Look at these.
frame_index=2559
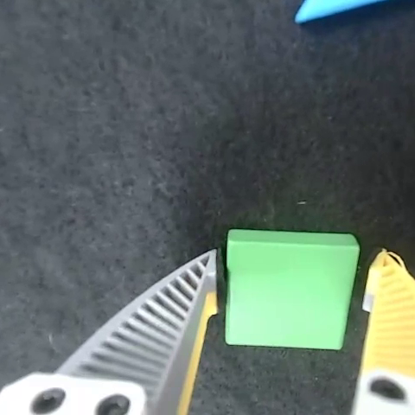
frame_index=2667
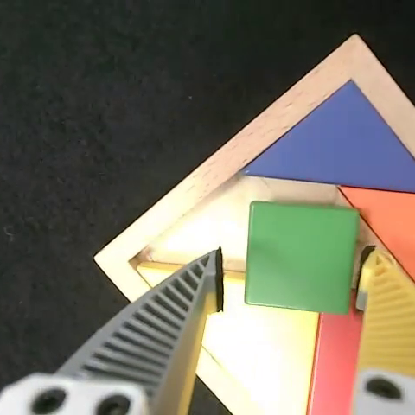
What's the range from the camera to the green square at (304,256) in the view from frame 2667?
About 12.9 cm.

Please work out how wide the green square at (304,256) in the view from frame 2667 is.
Just about 3.5 cm.

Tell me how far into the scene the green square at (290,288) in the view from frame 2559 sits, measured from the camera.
It's about 10.5 cm away.

